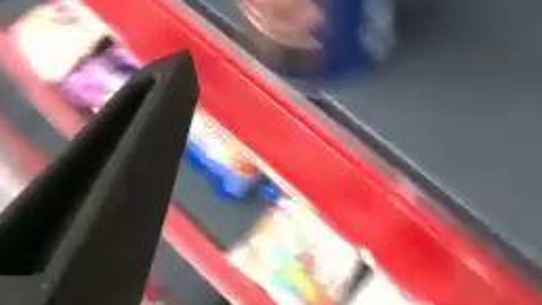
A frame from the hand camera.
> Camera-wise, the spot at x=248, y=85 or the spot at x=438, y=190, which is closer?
The spot at x=438, y=190
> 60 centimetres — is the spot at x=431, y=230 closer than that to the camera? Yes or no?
Yes
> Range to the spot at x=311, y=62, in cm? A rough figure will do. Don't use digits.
Twenty-seven centimetres
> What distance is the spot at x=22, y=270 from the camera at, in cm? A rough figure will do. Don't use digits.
Nine centimetres
